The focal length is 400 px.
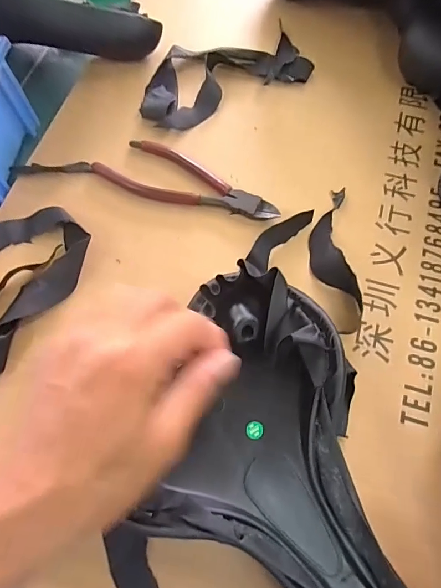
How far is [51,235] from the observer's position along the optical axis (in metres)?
0.344

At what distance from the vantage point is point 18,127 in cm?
38.3

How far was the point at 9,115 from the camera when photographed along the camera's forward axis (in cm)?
36.8

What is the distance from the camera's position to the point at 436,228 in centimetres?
34.1

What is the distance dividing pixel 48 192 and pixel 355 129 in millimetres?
294

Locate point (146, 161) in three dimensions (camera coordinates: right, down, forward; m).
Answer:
(-0.068, -0.122, 0.367)

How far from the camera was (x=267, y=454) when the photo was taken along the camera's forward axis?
9.43 inches

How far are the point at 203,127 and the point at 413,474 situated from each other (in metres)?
0.338

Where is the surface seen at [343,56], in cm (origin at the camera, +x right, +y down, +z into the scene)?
(13.2, -25.4, 42.5)

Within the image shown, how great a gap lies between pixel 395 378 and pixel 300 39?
370mm

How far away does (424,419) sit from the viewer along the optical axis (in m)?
0.283

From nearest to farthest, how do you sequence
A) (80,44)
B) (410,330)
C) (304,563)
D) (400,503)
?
(304,563) < (400,503) < (410,330) < (80,44)

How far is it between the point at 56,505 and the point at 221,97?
376 mm

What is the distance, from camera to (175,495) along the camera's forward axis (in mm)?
215

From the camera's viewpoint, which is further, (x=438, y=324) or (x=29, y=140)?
(x=29, y=140)

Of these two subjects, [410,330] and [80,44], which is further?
[80,44]

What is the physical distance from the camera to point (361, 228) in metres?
0.341

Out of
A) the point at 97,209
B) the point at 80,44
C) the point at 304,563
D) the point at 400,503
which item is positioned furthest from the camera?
the point at 80,44

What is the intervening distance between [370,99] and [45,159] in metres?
0.320

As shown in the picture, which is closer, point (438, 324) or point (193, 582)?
point (193, 582)

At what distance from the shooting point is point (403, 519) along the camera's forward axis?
0.253m

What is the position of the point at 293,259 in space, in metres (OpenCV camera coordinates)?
(0.061, -0.029, 0.329)

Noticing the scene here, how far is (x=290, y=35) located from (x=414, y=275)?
11.84 inches
